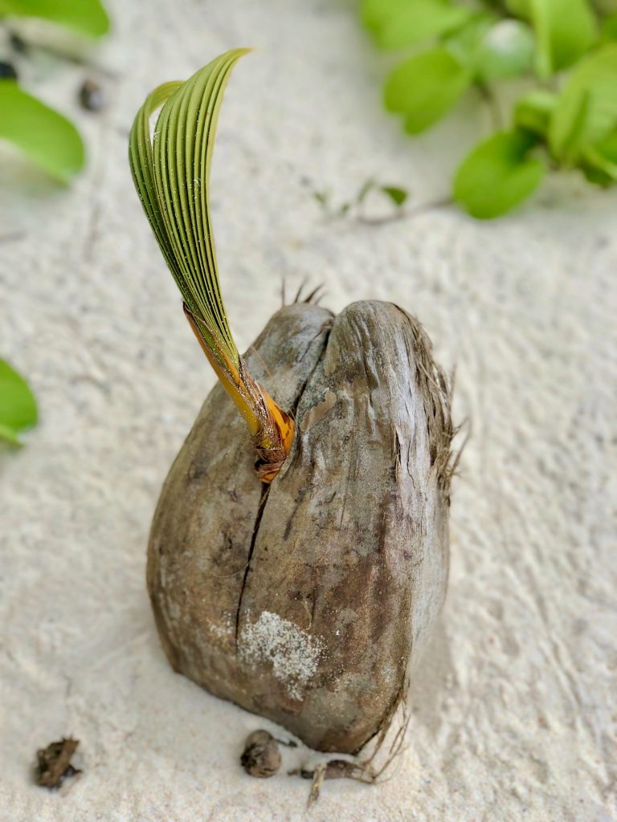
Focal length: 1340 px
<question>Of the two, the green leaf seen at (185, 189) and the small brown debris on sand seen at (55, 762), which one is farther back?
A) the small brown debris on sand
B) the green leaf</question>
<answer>A</answer>
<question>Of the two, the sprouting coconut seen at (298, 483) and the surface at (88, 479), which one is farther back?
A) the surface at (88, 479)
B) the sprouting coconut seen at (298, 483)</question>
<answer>A</answer>
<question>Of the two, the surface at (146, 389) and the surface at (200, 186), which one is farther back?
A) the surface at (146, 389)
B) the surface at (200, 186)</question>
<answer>A</answer>
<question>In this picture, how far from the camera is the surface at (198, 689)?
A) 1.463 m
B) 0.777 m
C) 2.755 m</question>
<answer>B</answer>
